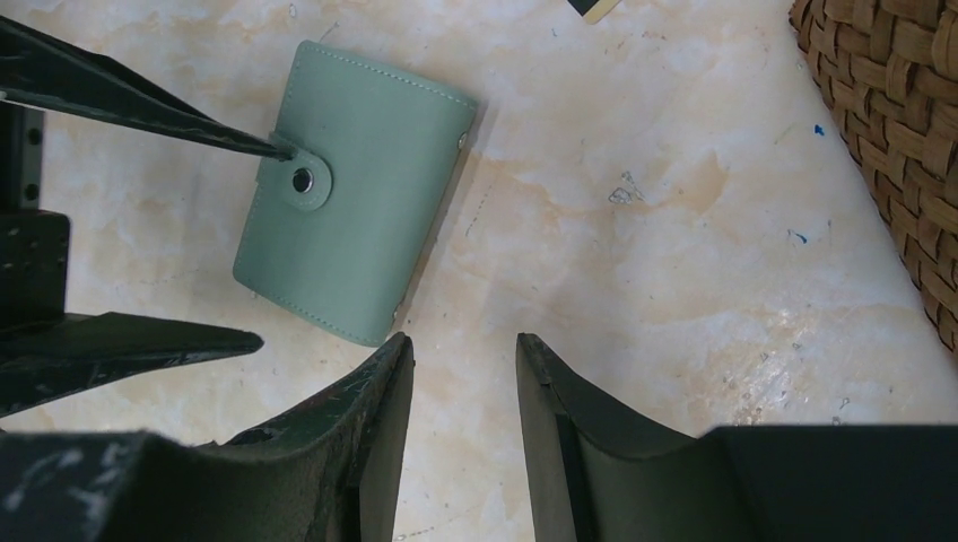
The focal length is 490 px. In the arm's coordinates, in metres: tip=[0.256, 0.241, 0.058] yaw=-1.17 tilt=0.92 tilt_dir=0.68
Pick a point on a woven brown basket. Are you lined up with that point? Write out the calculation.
Woven brown basket: pixel (879, 44)
Where the gripper would land if lowered straight down: (507, 326)
Offset right in the image ≈ 0.103 m
Offset up in the image ≈ 0.074 m
Image right, in the arm's axes = (cos(yaw), sin(yaw)) = (cos(-1.17), sin(-1.17)) = (0.390, -0.921)
Image up, in the arm's axes = (-sin(yaw), cos(yaw)) = (0.921, 0.390)
Move = offset right * image right + offset up * image up = 0.103 * (0.390, -0.921) + 0.074 * (0.921, 0.390) = (0.108, -0.066) m
Target = tip + move = (0.256, 0.241) + (0.108, -0.066) = (0.364, 0.175) m
Length of the move = sqrt(0.108^2 + (-0.066)^2) = 0.127 m
Lined up (within 0.02 m)? 0.127 >= 0.02, so no
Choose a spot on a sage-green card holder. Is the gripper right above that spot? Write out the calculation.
Sage-green card holder: pixel (374, 123)
Where the gripper would land if lowered straight down: (507, 326)
Offset right in the image ≈ -0.047 m
Offset up in the image ≈ 0.077 m
Image right, in the arm's axes = (cos(yaw), sin(yaw)) = (cos(-1.17), sin(-1.17)) = (0.390, -0.921)
Image up, in the arm's axes = (-sin(yaw), cos(yaw)) = (0.921, 0.390)
Move = offset right * image right + offset up * image up = -0.047 * (0.390, -0.921) + 0.077 * (0.921, 0.390) = (0.053, 0.073) m
Target = tip + move = (0.256, 0.241) + (0.053, 0.073) = (0.309, 0.314) m
Length of the move = sqrt(0.053^2 + 0.073^2) = 0.090 m
Lined up (within 0.02 m)? 0.090 >= 0.02, so no
